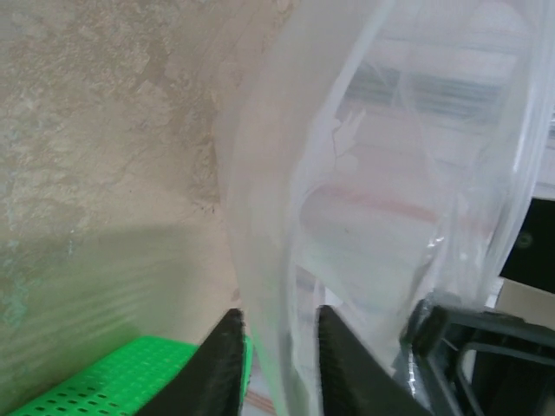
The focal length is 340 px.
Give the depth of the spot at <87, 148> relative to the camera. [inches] About 8.1 in
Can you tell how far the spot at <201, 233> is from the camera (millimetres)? About 375 mm
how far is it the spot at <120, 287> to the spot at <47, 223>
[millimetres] About 95 mm
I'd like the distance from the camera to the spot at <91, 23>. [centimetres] About 18.6 cm
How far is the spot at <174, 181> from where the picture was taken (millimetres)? About 302 mm
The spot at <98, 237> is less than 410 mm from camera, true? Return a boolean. True
